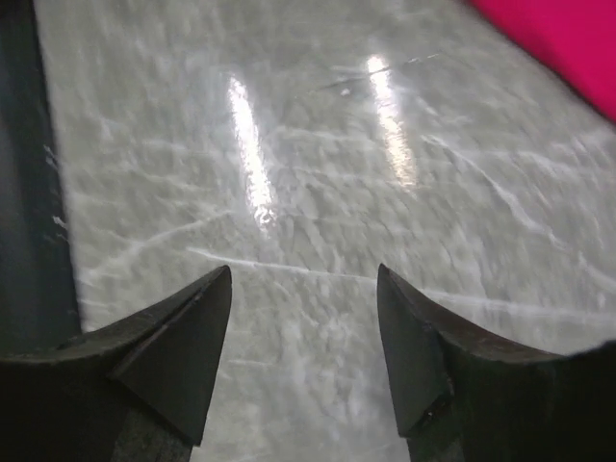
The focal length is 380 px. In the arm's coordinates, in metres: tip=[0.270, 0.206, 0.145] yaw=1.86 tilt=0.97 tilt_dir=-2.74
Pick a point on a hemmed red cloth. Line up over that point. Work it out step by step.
Hemmed red cloth: at (570, 34)
Where the gripper would land: (340, 269)
Offset right in the image ≈ 0.161 m
Offset up in the image ≈ 0.161 m
Image right, in the arm's axes = (cos(yaw), sin(yaw)) = (cos(1.86), sin(1.86)) = (-0.285, 0.958)
Image up, in the arm's axes = (-sin(yaw), cos(yaw)) = (-0.958, -0.285)
Move = offset right * image right + offset up * image up = 0.161 * (-0.285, 0.958) + 0.161 * (-0.958, -0.285) = (-0.200, 0.108) m
Target = tip + move = (0.270, 0.206) + (-0.200, 0.108) = (0.070, 0.314) m
Length of the move = sqrt((-0.200)^2 + 0.108^2) = 0.227 m
Already lined up (within 0.02 m)? 0.227 >= 0.02, so no
